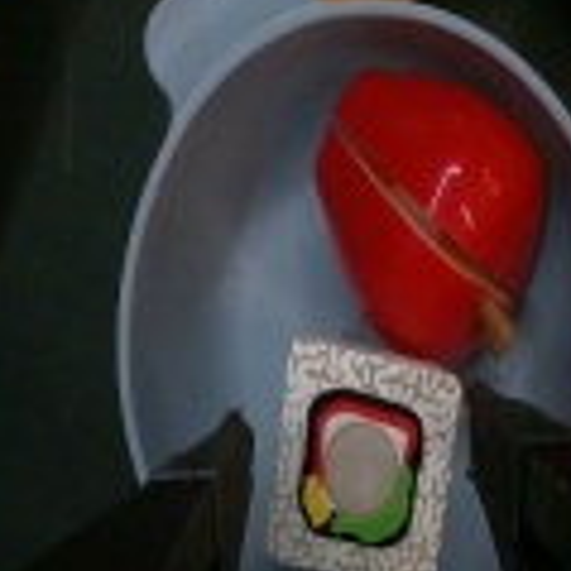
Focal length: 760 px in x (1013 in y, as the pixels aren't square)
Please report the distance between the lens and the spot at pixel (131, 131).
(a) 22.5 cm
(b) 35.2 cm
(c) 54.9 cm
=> a
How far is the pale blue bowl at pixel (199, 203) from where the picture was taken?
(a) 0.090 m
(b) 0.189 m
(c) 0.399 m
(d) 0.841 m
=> b
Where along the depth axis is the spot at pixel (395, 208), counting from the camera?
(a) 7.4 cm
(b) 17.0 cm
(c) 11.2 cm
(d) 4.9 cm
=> b
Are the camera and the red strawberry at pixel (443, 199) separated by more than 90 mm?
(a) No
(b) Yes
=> b
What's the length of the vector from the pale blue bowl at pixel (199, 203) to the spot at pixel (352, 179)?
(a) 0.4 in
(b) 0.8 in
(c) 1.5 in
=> c
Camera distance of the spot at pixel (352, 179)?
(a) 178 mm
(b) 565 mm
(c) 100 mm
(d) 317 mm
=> a
